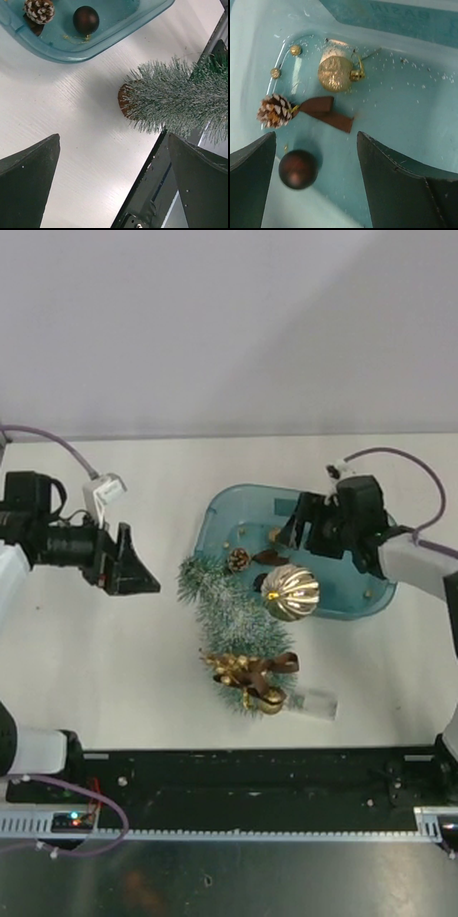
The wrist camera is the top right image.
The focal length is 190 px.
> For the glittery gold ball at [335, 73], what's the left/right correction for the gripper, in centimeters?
Right by 1.9 centimeters.
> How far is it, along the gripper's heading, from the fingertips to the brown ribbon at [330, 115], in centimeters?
Approximately 5.3 centimeters.
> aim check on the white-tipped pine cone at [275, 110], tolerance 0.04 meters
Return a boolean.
False
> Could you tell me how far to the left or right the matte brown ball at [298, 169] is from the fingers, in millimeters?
Left by 19 millimeters.
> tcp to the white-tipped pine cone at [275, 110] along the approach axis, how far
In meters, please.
Approximately 0.065 meters.
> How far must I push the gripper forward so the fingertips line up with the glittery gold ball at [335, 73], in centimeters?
Approximately 6.7 centimeters.
